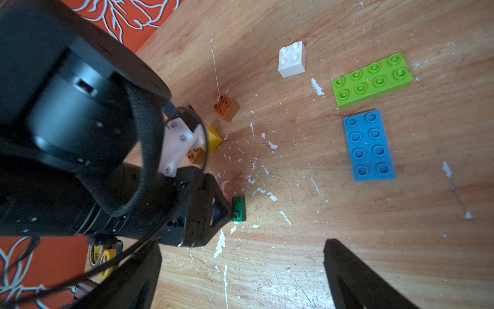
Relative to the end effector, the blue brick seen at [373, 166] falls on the right.
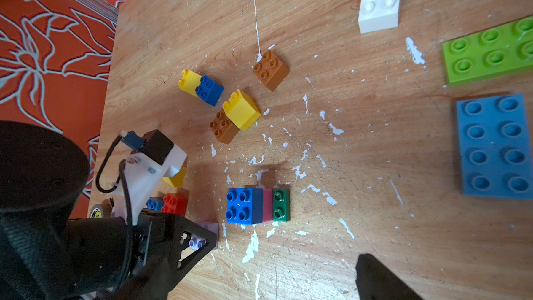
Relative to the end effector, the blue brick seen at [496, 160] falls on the right.
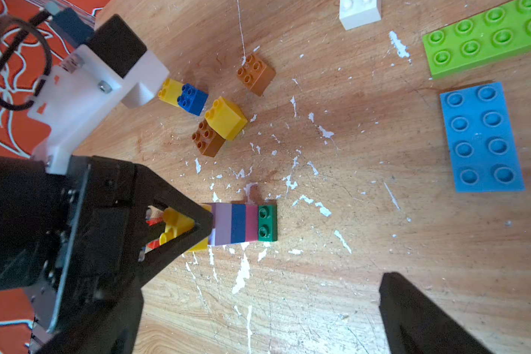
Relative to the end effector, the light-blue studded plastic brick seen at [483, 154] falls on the right.
